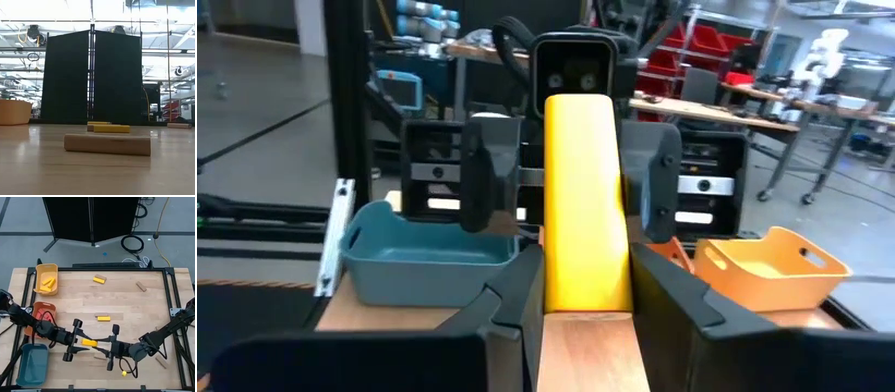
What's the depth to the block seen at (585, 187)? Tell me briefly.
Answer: Roughly 109 mm.
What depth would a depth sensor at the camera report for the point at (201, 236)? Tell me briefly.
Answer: About 476 mm.
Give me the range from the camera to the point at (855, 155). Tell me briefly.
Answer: Maybe 5351 mm.
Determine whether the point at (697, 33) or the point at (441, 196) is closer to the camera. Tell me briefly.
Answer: The nearer one is the point at (441, 196).
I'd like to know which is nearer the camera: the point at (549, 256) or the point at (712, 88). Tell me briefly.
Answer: Should be the point at (549, 256).
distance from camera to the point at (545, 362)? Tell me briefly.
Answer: Estimated at 389 mm.
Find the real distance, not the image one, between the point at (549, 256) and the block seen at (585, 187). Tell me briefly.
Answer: Somewhere around 25 mm.
